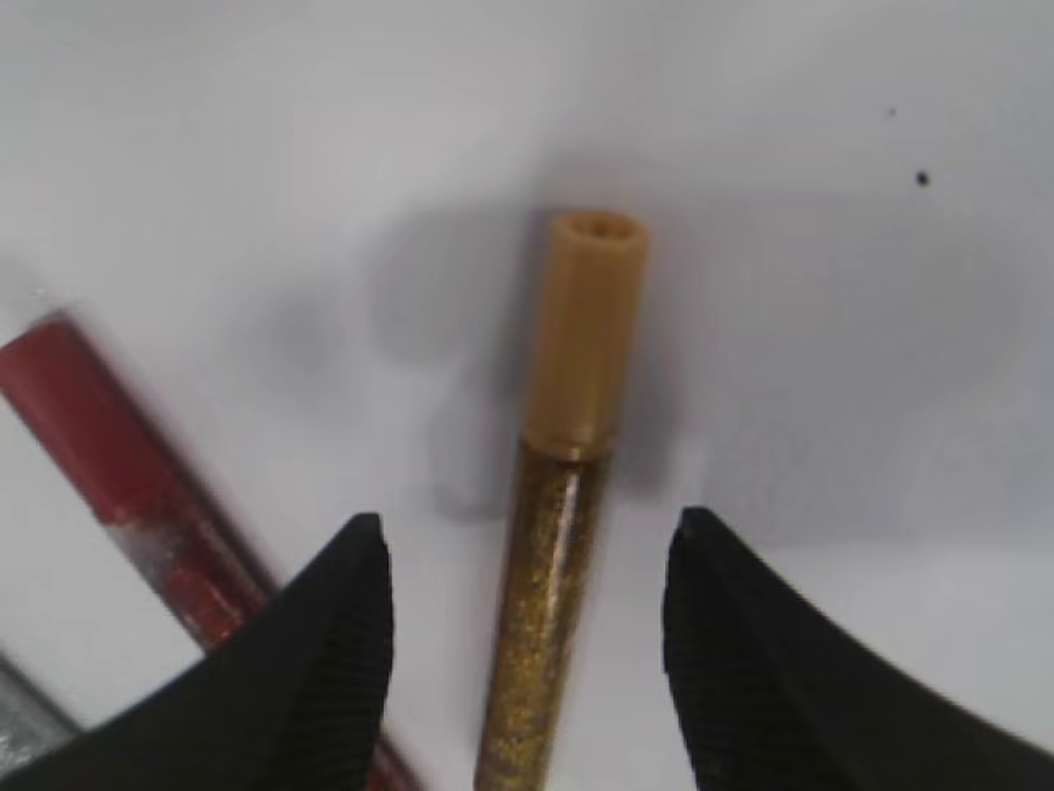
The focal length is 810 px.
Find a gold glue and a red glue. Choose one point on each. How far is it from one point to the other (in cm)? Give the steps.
Gold glue: at (568, 496), depth ≈ 11.7 cm
Red glue: at (132, 478), depth ≈ 13.2 cm
Gap across the image ≈ 7.0 cm
Depth gap = 13.2 − 11.7 = 1.5 cm
Distance = √(gap across the image² + depth gap²) = √(7.0² + 1.5²) = 7.2 cm
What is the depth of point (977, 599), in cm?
13.0
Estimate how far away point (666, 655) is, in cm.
11.7
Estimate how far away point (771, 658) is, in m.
0.079
